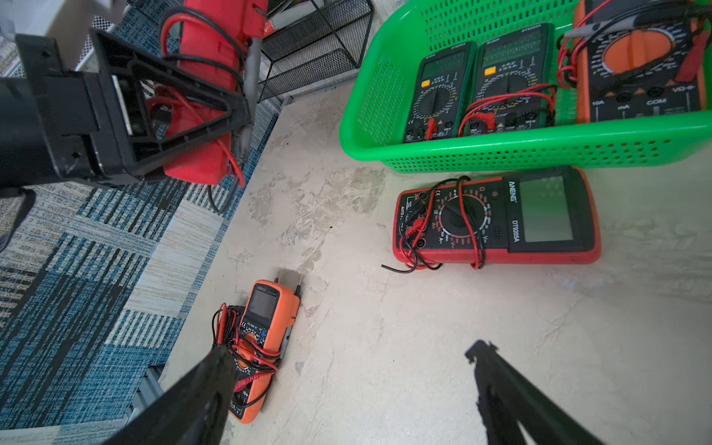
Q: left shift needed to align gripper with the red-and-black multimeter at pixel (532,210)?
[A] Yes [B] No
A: [B]
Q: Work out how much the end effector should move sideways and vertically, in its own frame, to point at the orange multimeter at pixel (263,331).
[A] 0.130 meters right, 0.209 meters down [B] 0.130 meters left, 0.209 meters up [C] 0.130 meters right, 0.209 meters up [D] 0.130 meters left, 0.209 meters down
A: [D]
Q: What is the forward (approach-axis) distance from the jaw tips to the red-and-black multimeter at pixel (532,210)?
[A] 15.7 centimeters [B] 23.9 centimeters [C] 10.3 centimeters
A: [A]
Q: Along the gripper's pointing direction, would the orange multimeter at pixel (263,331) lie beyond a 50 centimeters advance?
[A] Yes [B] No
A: [B]
